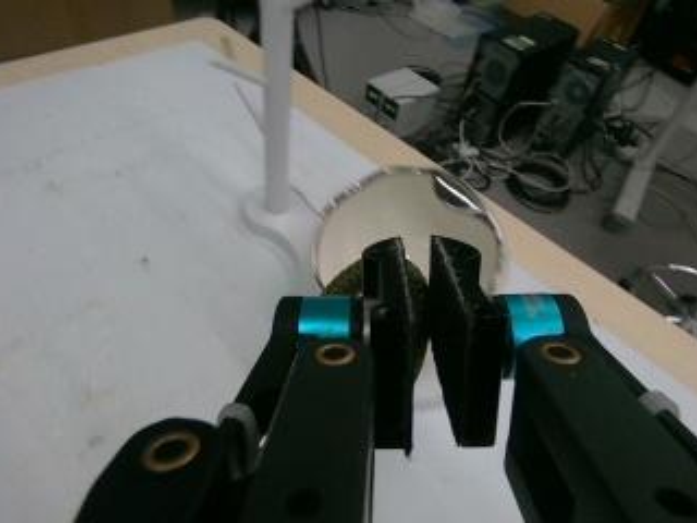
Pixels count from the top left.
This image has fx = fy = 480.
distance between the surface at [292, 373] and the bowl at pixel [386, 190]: 11.2 inches
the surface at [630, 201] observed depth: 57.4 inches
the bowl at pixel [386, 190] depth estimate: 13.4 inches
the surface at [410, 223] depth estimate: 13.6 inches
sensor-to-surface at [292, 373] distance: 2.5 inches
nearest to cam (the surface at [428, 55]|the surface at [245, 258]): the surface at [245, 258]
